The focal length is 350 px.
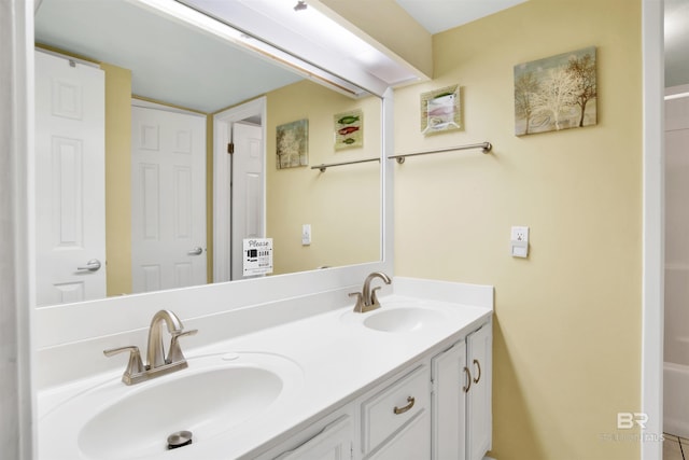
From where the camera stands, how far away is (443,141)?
1.84m

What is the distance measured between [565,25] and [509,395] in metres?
1.67

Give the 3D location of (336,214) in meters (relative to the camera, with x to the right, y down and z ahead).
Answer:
(-0.04, -0.08, 1.82)

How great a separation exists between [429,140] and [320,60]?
71cm

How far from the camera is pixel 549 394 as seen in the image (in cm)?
154

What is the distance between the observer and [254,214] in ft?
4.62

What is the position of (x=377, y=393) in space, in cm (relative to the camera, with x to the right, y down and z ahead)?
(9, 45, 97)

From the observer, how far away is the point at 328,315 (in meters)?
1.59

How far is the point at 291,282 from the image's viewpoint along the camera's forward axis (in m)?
1.49

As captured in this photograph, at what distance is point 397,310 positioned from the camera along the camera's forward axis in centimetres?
174

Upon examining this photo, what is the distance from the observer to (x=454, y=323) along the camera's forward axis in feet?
4.79

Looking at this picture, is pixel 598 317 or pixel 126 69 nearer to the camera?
pixel 126 69

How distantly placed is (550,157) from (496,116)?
0.31 m

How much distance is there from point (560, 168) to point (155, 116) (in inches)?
62.3

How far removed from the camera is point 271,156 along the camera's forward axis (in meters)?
1.50

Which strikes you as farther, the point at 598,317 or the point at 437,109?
the point at 437,109

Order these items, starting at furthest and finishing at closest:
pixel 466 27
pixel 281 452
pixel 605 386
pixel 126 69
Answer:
pixel 466 27, pixel 605 386, pixel 126 69, pixel 281 452

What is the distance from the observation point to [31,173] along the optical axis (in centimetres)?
30

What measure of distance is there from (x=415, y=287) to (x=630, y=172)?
108 centimetres

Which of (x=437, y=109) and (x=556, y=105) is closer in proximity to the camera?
(x=556, y=105)

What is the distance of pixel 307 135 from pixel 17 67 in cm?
143

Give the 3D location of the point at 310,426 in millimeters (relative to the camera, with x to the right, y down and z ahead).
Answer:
(-75, 432, 768)

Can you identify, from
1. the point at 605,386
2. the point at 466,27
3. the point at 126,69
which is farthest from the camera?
the point at 466,27
